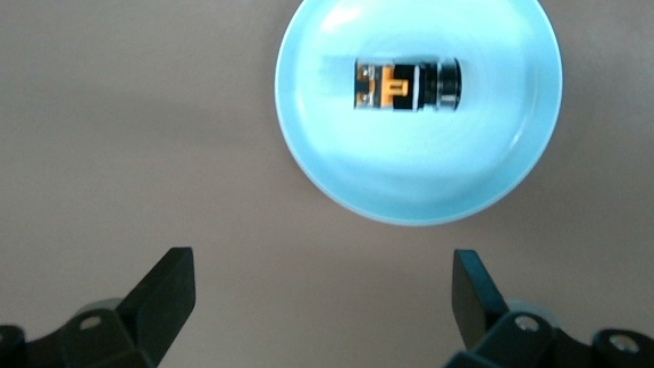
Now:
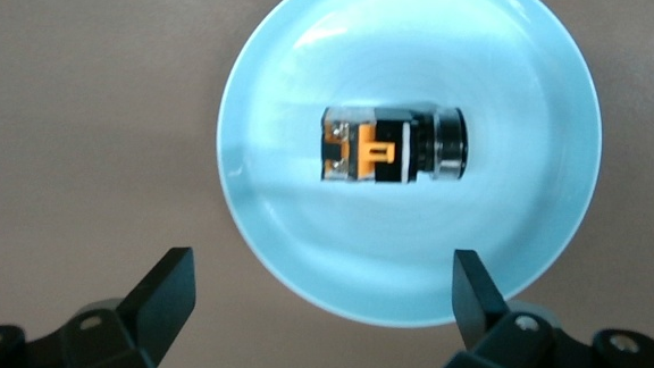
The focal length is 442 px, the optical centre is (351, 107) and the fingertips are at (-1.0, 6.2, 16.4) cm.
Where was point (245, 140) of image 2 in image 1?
[295, 82]
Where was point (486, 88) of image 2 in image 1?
[477, 44]
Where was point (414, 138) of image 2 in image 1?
[423, 77]
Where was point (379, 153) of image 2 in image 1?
[397, 88]
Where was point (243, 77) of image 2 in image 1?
[295, 34]
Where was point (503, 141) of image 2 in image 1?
[489, 84]
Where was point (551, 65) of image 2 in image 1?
[526, 29]
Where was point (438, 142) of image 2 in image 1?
[440, 82]
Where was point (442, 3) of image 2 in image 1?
out of view
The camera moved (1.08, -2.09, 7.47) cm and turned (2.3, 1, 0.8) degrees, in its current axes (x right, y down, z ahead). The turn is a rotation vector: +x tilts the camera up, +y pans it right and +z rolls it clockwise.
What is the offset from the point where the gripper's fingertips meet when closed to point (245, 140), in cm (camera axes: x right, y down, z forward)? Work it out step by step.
Same point in image 1: (295, 82)
Lens distortion: small
With the camera's turn undone = (295, 82) rotated by (-2.3, -1, -0.8) degrees = (287, 101)
Parallax in x = 287 - 245 = 42 px
Pixels from centre = 287 - 351 = -64 px
Depth = (focal length × move right - pixels from centre × move ahead) / parallax = (442 × 1.08 - (-64) × 7.47) / 42 = (477.36 - (-478.08)) / 42 = 955.44 / 42 = 22.7 cm
Right of the camera = (x - centre x) × depth / focal length = (245 - 351) × 22.7 / 442 = -5.4 cm
Down from the camera = (y - centre y) × depth / focal length = (140 - 107) × 22.7 / 442 = 1.7 cm
Offset = (right, down, depth) - fingertips = (-5.4, 1.7, 22.7) - (-1.0, 6.2, 16.4) = (-4.4, -4.5, 6.3) cm
Between the fingers? no
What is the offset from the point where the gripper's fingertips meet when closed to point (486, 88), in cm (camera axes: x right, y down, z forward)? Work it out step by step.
Same point in image 1: (477, 44)
Lens distortion: small
With the camera's turn undone = (477, 44) rotated by (-2.3, -1, -0.8) degrees = (467, 61)
Parallax in y = 61 - 88 = -27 px
Pixels from centre = 61 - 107 = -46 px
Depth = (focal length × move down - pixels from centre × move ahead) / parallax = (442 × (-2.09) - (-46) × 7.47) / (-27) = (-923.78 - (-343.62)) / (-27) = -580.16 / (-27) = 21.5 cm
Right of the camera = (x - centre x) × depth / focal length = (486 - 351) × 21.5 / 442 = 6.6 cm
Down from the camera = (y - centre y) × depth / focal length = (88 - 107) × 21.5 / 442 = -0.9 cm
Offset = (right, down, depth) - fingertips = (6.6, -0.9, 21.5) - (-1.0, 6.2, 16.4) = (7.6, -7.1, 5.1) cm
Between the fingers? no
